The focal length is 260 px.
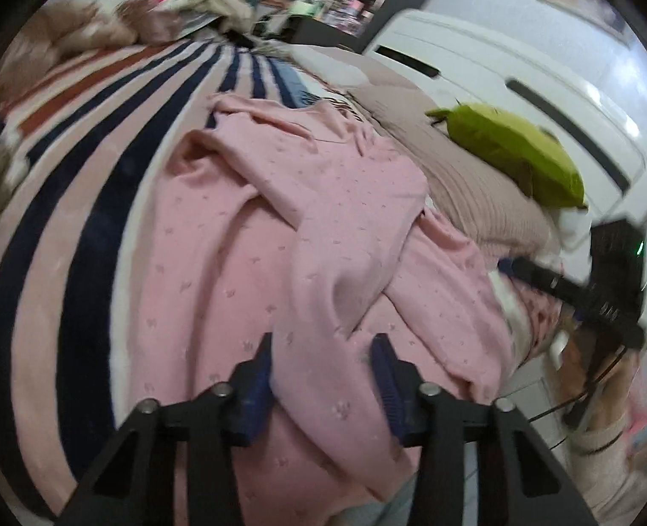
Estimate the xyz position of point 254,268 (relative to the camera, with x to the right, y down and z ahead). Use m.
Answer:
(-0.042, 0.003, 0.155)

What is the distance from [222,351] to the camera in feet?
0.373

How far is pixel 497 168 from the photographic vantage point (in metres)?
0.435

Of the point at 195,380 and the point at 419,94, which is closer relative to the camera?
the point at 195,380

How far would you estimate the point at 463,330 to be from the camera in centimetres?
20.8

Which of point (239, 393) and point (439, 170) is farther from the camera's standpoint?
point (439, 170)

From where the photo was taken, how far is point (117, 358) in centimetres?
8.8

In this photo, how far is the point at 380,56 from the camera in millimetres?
1035

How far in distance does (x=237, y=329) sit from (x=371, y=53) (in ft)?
5.181

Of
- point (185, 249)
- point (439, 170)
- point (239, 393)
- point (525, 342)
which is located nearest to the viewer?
point (239, 393)

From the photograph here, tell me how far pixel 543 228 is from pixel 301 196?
49.0cm

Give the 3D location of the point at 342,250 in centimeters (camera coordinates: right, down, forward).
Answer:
(1.2, -0.8, 16.0)

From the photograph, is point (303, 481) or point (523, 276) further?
point (523, 276)

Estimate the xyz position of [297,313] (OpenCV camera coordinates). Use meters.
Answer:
(-0.012, 0.024, 0.119)

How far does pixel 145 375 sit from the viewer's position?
0.082m

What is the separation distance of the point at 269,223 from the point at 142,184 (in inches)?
4.31

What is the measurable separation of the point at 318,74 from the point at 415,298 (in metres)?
0.909

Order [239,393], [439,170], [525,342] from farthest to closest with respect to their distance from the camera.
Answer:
[439,170]
[525,342]
[239,393]

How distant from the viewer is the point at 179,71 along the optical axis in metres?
0.390

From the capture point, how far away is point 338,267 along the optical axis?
144 millimetres

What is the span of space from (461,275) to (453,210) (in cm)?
13.7

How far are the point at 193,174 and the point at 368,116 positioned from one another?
547 mm

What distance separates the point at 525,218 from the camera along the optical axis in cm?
35.3
